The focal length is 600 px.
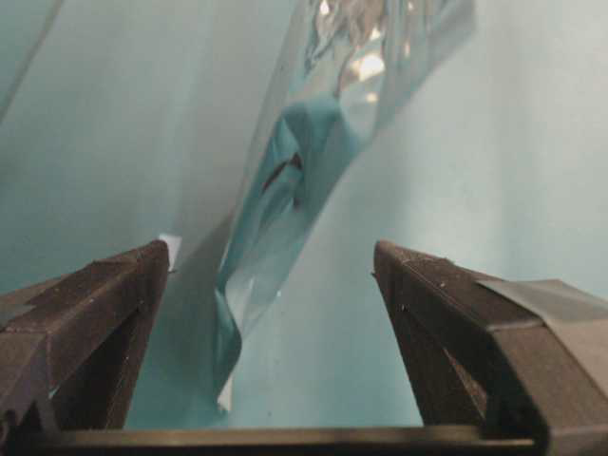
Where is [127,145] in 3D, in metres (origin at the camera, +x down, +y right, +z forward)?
(-0.033, -0.069, 0.252)

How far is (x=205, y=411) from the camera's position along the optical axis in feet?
0.658

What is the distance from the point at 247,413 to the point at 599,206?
0.187 meters

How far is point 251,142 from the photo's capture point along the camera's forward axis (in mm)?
264

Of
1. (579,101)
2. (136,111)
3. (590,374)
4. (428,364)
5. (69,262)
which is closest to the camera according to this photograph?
(590,374)

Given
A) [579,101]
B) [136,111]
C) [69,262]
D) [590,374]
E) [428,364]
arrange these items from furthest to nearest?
[579,101], [136,111], [69,262], [428,364], [590,374]

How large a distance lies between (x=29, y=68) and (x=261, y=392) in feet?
0.580

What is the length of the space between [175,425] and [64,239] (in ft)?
0.263

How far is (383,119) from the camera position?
28.3cm

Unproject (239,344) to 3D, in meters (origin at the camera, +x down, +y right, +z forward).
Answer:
(0.042, -0.018, 0.208)

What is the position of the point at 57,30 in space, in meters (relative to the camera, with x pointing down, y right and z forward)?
(-0.091, -0.111, 0.285)

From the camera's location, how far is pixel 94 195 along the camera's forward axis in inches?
9.30

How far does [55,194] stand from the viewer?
23.4 cm

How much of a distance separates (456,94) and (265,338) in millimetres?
165

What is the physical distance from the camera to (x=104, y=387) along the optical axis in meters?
0.119

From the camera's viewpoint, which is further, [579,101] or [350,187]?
[579,101]

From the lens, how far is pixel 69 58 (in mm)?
275

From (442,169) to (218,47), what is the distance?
0.402 ft

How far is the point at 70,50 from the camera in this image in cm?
27.8

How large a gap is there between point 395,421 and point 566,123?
18.5 cm

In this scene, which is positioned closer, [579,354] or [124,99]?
[579,354]

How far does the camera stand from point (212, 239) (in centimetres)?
23.5

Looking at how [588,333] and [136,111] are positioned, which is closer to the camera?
[588,333]
